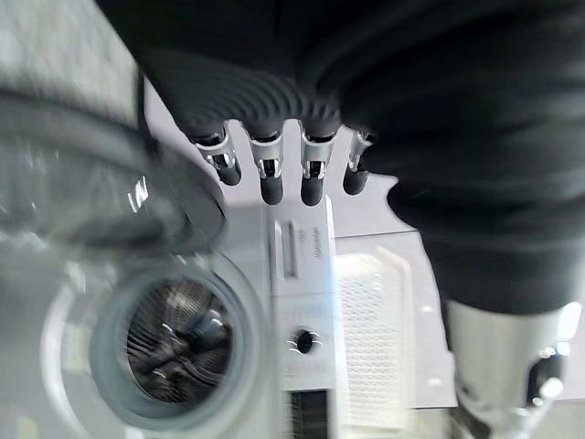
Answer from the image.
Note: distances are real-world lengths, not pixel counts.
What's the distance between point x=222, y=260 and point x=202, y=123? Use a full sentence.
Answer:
From point x=222, y=260 to point x=202, y=123 it is 48.2 cm.
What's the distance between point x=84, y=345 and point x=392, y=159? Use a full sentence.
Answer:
From point x=84, y=345 to point x=392, y=159 it is 68.6 cm.
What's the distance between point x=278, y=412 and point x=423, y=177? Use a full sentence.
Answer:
From point x=278, y=412 to point x=423, y=177 it is 57.4 cm.
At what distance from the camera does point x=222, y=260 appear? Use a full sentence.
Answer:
Measured from the camera, point x=222, y=260 is 55.1 cm away.
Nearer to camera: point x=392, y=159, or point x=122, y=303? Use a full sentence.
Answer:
Of point x=392, y=159 and point x=122, y=303, the one in front from the camera's view is point x=392, y=159.
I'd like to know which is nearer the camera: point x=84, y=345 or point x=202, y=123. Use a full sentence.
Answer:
Checking point x=84, y=345 against point x=202, y=123, the one with less depth is point x=202, y=123.
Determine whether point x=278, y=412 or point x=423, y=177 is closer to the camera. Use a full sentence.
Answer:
Out of point x=278, y=412 and point x=423, y=177, closest to the camera is point x=423, y=177.
